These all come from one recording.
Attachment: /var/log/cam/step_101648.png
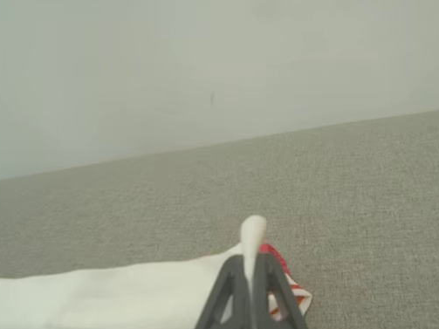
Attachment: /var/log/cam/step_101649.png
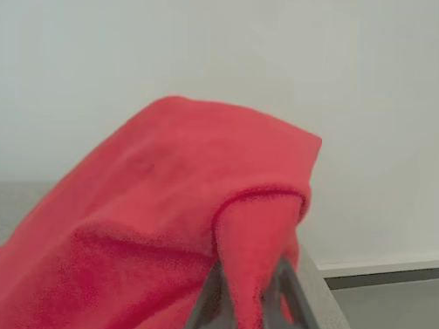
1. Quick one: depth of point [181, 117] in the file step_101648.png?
Its depth is about 58.4 cm.
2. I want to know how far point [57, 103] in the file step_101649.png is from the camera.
51.9 cm.
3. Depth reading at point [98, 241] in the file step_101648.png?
About 29.3 cm.
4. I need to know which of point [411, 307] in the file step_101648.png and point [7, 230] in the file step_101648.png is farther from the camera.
Farther: point [7, 230] in the file step_101648.png
